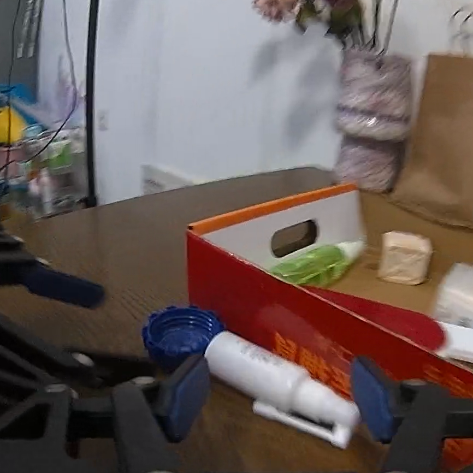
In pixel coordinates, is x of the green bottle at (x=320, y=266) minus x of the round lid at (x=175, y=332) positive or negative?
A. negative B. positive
B
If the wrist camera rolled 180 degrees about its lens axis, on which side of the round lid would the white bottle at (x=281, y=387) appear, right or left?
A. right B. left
B
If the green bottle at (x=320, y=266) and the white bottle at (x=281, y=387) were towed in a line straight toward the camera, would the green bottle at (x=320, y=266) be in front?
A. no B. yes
A
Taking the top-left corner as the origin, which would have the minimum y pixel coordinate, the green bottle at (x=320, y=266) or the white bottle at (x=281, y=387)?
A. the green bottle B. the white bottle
A
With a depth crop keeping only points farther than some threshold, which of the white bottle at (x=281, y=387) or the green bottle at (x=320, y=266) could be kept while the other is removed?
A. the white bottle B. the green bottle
B
